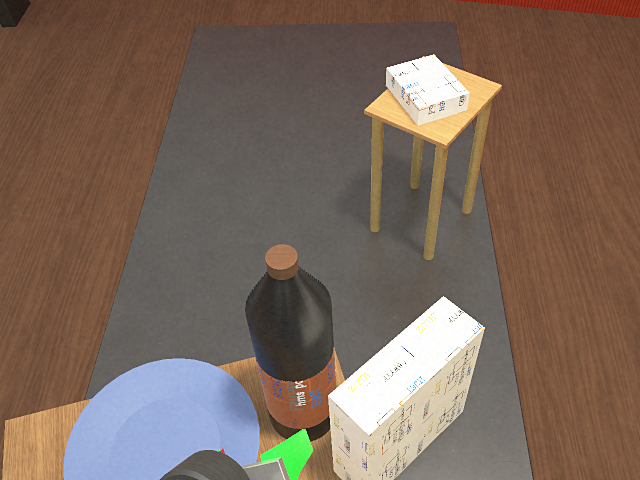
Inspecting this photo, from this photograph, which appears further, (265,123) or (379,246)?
(265,123)

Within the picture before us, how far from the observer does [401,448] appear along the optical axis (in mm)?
723

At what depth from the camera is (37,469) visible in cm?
80.7

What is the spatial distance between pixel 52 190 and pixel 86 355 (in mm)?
784

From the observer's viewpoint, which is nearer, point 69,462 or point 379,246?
point 69,462

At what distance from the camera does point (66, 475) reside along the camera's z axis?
782mm

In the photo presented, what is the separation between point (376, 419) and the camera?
0.623m

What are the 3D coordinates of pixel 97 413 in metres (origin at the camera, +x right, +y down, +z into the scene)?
(-0.283, 0.221, 0.837)

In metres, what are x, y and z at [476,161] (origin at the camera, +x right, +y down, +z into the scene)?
(0.230, -0.115, 0.965)

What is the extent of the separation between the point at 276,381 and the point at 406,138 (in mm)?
611

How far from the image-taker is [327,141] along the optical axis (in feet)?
3.870

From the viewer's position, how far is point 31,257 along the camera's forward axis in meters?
2.280

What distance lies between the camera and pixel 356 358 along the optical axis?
88.9 cm

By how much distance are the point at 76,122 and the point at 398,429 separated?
2.454 meters

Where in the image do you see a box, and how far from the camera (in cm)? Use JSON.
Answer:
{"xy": [426, 89], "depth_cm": 83.0}

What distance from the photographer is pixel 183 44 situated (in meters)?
3.102

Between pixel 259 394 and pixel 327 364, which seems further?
pixel 259 394

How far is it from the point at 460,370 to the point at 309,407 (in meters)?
0.175
